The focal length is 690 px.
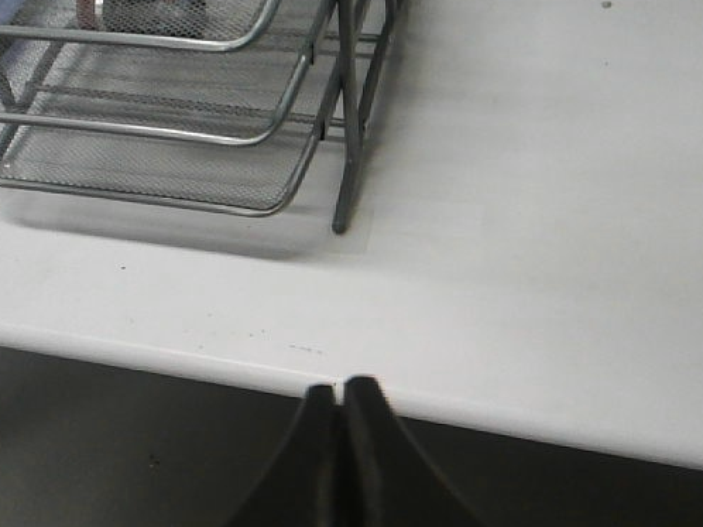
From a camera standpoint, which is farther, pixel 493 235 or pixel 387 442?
pixel 493 235

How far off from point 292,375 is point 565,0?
1.330ft

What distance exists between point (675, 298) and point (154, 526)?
865 mm

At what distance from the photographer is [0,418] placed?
1163 millimetres

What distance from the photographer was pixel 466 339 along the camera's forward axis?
0.417 metres

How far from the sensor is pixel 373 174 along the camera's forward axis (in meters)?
0.501

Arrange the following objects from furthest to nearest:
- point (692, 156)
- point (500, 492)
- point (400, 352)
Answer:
point (500, 492) → point (692, 156) → point (400, 352)

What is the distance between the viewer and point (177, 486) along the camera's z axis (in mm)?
1068

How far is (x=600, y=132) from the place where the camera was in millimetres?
504

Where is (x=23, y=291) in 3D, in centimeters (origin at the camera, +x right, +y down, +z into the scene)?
(-22.1, 1.9, 46.8)

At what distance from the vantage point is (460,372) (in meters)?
0.404

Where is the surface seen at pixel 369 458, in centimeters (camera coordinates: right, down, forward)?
(0.2, 2.4, 8.8)

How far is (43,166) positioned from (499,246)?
33.8 centimetres

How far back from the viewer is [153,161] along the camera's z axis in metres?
0.511

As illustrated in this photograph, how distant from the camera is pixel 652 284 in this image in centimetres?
42.7

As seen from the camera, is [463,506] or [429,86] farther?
[429,86]

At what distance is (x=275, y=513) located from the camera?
2.99 inches

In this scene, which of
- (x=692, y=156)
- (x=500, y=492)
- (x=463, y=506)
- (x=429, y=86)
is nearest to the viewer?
(x=463, y=506)

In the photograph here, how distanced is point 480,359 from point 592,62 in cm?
27.9

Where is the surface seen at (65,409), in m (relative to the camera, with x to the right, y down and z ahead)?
(-0.476, 0.242, 1.161)

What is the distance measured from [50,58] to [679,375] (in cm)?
51.0

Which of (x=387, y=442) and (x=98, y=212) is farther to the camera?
(x=98, y=212)

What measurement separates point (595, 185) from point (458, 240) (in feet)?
0.343
